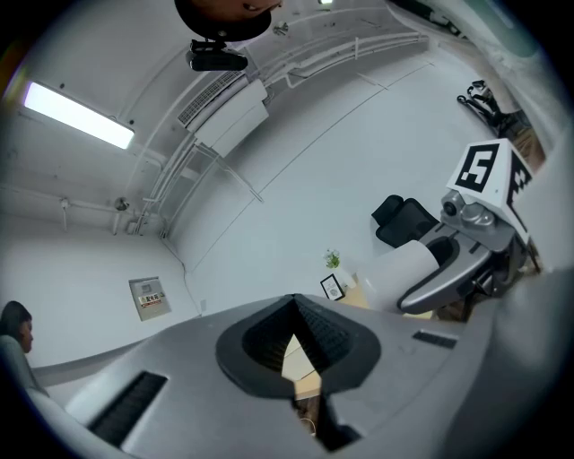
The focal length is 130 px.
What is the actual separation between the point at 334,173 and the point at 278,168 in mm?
675

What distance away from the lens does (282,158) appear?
1606 millimetres

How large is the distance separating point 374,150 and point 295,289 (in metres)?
1.82

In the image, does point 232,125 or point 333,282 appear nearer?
point 333,282

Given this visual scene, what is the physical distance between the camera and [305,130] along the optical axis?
1.55 metres

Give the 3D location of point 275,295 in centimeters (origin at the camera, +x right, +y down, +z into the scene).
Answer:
(-14.1, 78.2, 148.2)

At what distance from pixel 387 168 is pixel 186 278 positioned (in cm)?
327.2

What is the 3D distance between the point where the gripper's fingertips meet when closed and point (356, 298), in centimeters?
103.9

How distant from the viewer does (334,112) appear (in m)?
1.45

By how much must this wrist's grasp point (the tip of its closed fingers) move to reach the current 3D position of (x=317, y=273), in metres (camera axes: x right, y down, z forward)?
(0.298, 0.425, 1.257)

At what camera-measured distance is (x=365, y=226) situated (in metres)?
1.26

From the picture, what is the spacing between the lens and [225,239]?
1.75m

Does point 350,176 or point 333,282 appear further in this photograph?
point 350,176

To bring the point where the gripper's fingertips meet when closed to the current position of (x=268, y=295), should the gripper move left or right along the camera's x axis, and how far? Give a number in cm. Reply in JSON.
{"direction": "left", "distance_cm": 23.6}

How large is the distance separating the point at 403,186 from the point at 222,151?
7.293ft

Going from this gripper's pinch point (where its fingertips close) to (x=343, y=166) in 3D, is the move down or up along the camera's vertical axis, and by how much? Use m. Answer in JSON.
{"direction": "up", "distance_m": 0.748}

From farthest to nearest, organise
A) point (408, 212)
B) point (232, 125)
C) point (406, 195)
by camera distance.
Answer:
point (232, 125)
point (406, 195)
point (408, 212)

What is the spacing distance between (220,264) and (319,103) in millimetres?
2726

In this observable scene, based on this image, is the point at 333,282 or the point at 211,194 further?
the point at 211,194

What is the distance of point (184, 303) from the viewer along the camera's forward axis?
1.62 m

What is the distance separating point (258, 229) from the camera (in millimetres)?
1613

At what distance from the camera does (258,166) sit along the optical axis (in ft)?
5.57

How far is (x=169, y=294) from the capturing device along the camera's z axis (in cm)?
152.3

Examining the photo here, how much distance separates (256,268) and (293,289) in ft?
1.68

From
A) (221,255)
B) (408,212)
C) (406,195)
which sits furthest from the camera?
(221,255)

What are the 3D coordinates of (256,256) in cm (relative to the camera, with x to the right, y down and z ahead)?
(-38.4, 34.4, 159.3)

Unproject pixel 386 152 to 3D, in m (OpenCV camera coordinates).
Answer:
(1.121, -0.866, 1.232)
